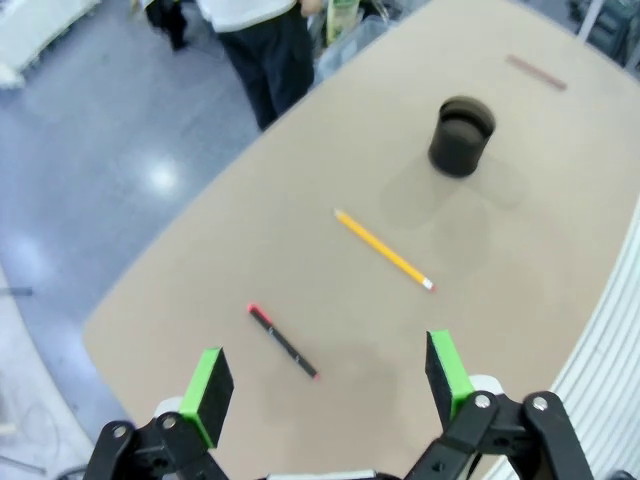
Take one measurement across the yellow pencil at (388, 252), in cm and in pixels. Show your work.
True size ≈ 18.2 cm
Opposite edges: (334, 210), (434, 289)
Size in the image = sqrt((434 - 334)^2 + (289 - 210)^2) = 127 px
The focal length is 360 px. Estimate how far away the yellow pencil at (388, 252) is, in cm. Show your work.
Depth = focal length * true size / size in the image = 360 * 18.2 / 127 = 51.6 cm
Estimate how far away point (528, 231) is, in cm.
49.0
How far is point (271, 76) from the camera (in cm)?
113.0
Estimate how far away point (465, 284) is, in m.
0.476
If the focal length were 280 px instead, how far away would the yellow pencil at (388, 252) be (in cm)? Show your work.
Depth = focal length * true size / size in the image = 280 * 18.2 / 127 = 40.1 cm
